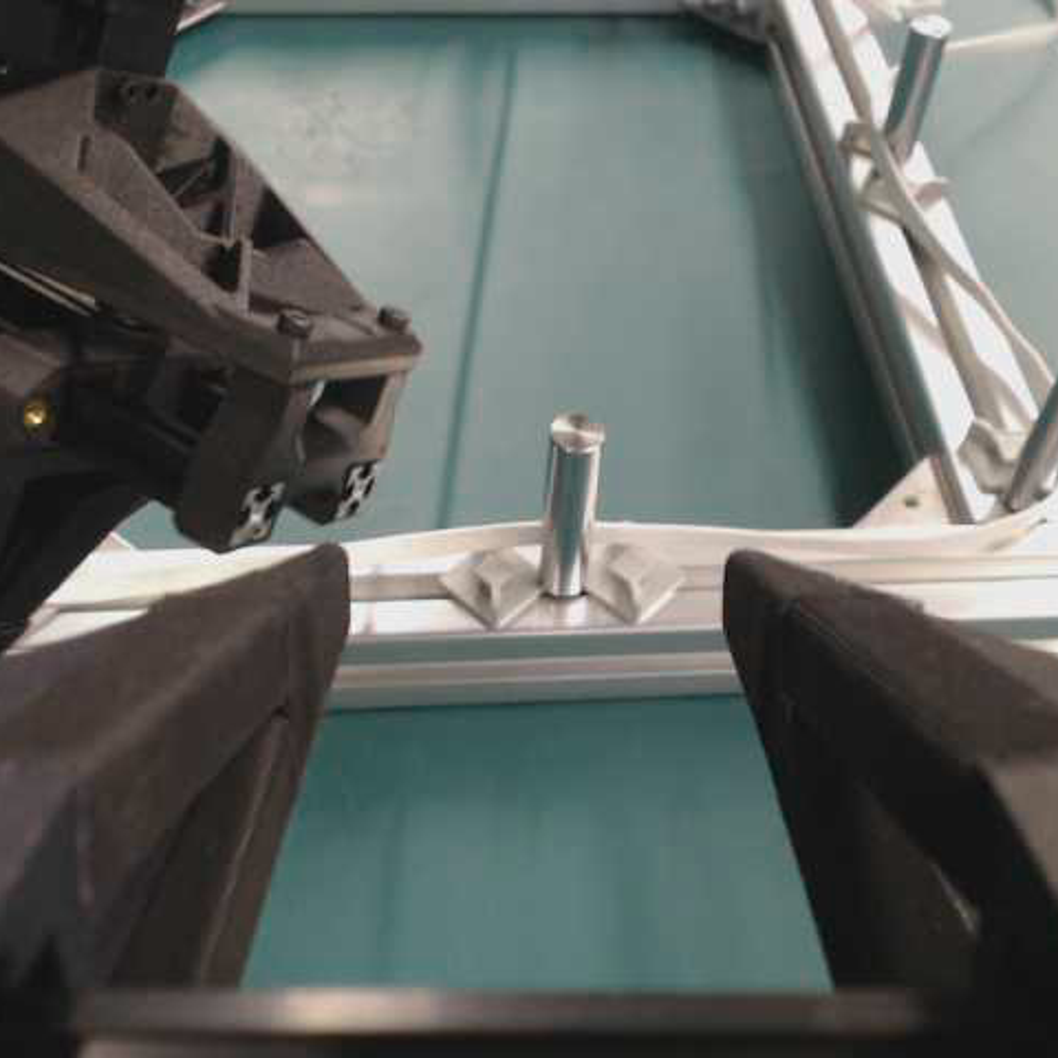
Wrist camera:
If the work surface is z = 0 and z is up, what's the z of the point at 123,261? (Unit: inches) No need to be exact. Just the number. 7
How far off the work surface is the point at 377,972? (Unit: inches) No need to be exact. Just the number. 0
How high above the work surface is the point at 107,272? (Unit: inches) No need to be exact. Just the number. 7
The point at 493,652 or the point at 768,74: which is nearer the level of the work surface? point at 768,74
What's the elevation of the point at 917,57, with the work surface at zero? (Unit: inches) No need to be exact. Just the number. 3
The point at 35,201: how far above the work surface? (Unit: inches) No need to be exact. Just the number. 7
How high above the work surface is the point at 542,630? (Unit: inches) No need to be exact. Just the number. 1
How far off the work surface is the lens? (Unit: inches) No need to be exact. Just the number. 12
